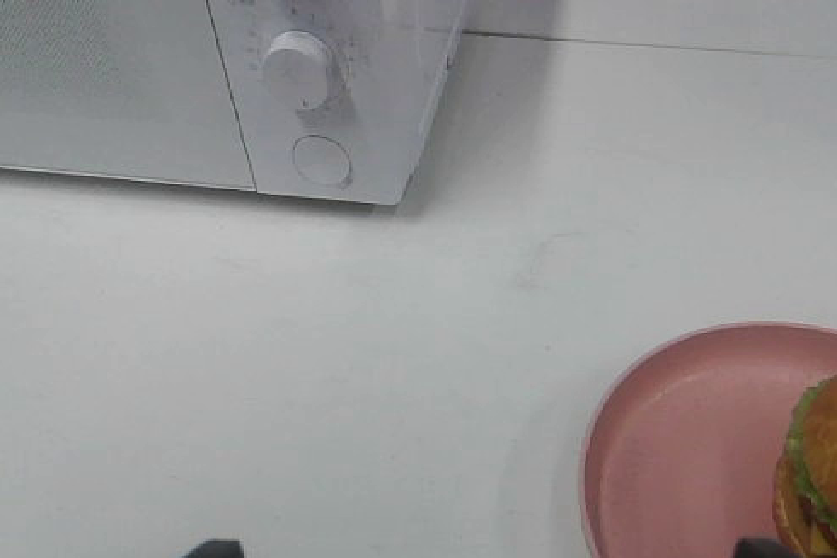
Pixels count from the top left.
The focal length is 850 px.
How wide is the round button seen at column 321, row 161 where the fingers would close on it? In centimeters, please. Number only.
3.4
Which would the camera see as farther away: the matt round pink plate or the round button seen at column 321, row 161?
round button
